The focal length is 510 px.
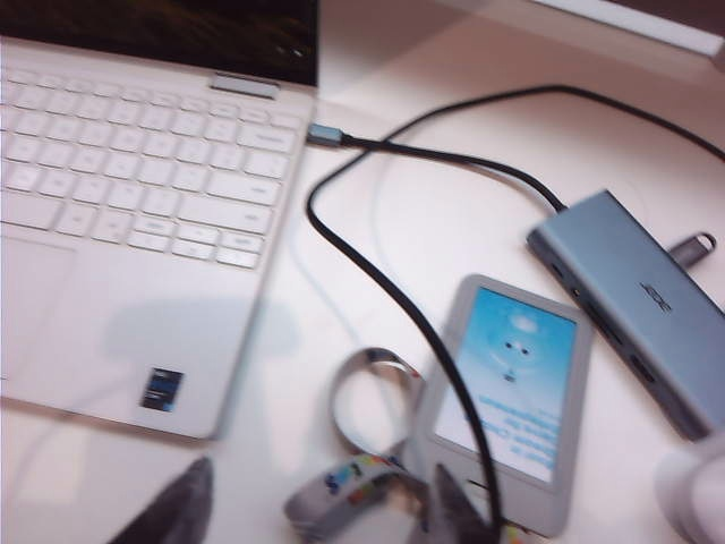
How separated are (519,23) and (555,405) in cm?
27.3

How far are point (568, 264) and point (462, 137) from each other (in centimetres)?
10.5

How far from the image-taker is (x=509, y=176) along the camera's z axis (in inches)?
11.91

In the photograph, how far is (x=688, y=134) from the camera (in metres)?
0.321

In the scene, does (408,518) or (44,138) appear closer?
(408,518)

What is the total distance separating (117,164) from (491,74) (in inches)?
9.33

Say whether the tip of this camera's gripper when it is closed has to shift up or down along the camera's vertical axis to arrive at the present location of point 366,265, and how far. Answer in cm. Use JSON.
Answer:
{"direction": "up", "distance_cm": 4.0}

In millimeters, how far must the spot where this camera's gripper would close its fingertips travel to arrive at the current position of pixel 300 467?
139

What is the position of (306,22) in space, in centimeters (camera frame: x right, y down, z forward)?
(-3.6, -14.1, 29.5)

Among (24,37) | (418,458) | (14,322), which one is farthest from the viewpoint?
(24,37)

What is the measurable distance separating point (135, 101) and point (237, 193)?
94 mm

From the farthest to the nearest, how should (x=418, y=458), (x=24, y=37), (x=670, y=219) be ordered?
(x=24, y=37), (x=670, y=219), (x=418, y=458)

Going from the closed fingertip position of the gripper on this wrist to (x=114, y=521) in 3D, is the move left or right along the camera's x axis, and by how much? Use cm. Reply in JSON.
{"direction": "left", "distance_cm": 9.5}

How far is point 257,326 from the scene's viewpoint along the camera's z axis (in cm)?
25.3

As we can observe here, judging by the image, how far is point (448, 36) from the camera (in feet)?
1.171

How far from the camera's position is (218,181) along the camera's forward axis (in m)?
0.283

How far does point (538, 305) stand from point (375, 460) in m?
0.114

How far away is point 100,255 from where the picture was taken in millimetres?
260

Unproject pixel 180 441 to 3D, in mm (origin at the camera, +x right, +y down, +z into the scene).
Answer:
(-83, 75, 227)

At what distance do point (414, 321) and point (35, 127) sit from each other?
0.242m

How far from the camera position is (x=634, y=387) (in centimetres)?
24.5

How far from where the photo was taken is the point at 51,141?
0.293m

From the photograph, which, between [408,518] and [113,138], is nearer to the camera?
[408,518]

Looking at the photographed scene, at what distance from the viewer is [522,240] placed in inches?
11.11

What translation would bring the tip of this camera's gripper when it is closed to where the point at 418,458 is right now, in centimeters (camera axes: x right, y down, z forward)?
(2.9, 3.9, 11.3)

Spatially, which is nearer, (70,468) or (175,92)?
(70,468)

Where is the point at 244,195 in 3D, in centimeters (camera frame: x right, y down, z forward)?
(-6.8, -4.1, 27.9)
